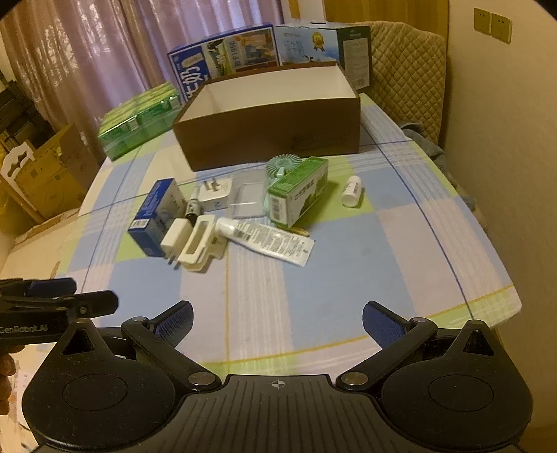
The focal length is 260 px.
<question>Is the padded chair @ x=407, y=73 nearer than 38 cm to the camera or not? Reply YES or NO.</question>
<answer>NO</answer>
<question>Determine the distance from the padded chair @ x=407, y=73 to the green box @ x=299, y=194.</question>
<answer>74.8 cm</answer>
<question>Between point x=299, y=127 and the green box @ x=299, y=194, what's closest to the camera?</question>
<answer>The green box @ x=299, y=194</answer>
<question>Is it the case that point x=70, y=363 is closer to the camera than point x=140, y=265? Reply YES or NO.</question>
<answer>YES</answer>
